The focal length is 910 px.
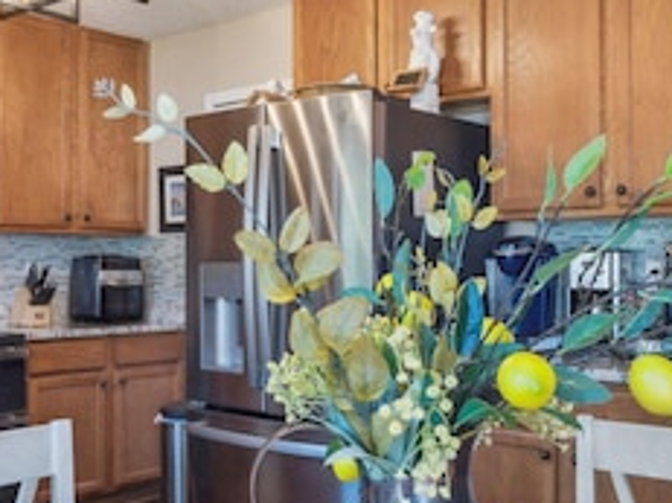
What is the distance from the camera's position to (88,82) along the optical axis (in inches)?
185

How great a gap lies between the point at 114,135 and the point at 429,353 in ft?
14.0

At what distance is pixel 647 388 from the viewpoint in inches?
25.9

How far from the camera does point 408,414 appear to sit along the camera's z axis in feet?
2.35

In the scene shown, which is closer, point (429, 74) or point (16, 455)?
point (16, 455)

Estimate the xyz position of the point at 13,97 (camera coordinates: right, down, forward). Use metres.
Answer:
(-1.50, -0.72, 4.35)

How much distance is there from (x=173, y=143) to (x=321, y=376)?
4285 mm

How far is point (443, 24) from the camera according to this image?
3.28 metres

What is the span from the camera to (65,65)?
15.0 feet

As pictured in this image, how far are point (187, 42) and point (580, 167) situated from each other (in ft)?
13.9

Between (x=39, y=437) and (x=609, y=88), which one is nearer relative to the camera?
(x=39, y=437)

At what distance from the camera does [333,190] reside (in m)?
2.88

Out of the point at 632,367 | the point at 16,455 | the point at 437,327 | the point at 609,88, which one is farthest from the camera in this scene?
the point at 609,88

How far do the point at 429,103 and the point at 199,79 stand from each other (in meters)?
1.84

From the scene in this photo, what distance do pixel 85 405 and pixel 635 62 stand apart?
2907 mm

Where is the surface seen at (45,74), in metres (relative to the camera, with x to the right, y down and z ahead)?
(-1.40, -0.86, 4.49)

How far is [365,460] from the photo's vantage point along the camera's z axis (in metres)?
0.76

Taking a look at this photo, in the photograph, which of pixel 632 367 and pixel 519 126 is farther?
pixel 519 126

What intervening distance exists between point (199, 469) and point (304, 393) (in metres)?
2.63

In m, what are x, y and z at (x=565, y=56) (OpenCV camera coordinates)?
(0.76, -0.64, 2.93)

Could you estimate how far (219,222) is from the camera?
3.31 metres

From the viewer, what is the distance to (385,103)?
2.82m

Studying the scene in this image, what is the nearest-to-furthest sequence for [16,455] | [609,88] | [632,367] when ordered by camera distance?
1. [632,367]
2. [16,455]
3. [609,88]
